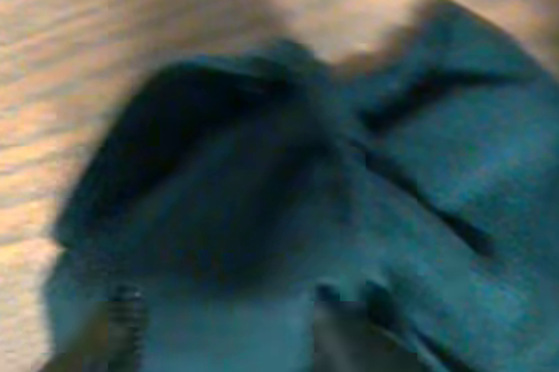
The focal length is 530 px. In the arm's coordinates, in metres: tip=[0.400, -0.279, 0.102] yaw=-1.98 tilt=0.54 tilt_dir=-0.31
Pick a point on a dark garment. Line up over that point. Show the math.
Dark garment: pixel (416, 186)
Going straight down, the gripper lands at: (226, 244)
Offset right in the picture ~ 0.070 m
Offset up in the picture ~ 0.020 m
Picture right, in the arm's axes = (cos(yaw), sin(yaw)) = (cos(-1.98), sin(-1.98)) = (-0.398, -0.917)
Picture up, in the arm's axes = (-sin(yaw), cos(yaw)) = (0.917, -0.398)
Move = offset right * picture right + offset up * picture up = 0.070 * (-0.398, -0.917) + 0.020 * (0.917, -0.398) = (-0.010, -0.072) m
Goal = tip + move = (0.400, -0.279) + (-0.010, -0.072) = (0.390, -0.351) m
Length of the move = sqrt((-0.010)**2 + (-0.072)**2) = 0.073 m
Lined up already (within 0.02 m)? 0.073 >= 0.02, so no
